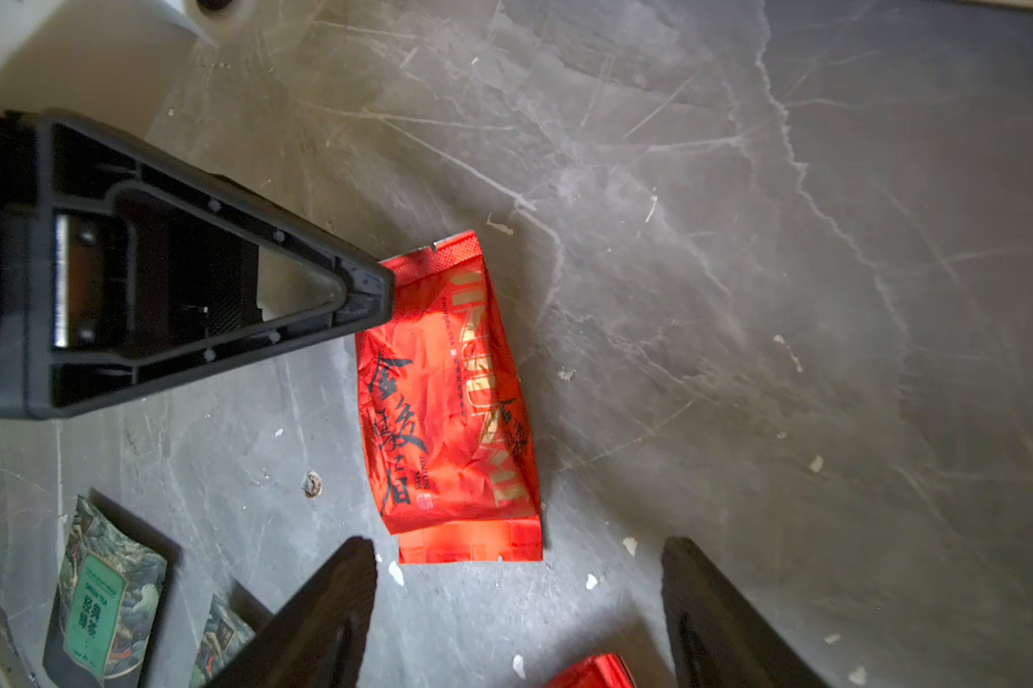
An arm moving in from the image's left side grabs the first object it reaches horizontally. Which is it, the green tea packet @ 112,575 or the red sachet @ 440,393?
the green tea packet
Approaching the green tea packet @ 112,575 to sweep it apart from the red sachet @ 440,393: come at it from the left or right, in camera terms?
right
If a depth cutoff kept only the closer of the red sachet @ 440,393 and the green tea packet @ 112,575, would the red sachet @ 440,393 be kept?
yes
